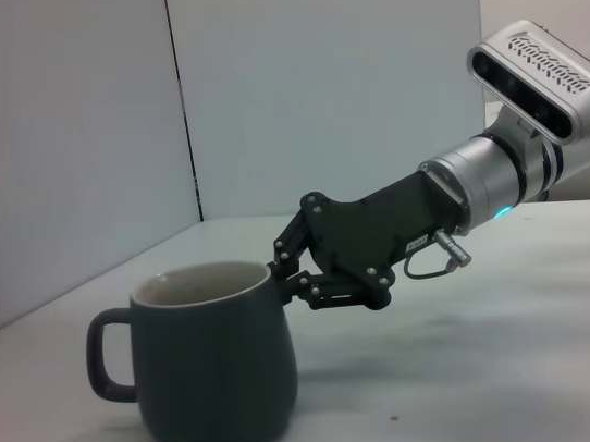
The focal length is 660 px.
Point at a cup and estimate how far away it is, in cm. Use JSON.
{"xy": [213, 391], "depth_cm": 34.7}
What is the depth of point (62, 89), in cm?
70.1
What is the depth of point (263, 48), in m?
0.871
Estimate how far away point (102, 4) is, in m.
0.767
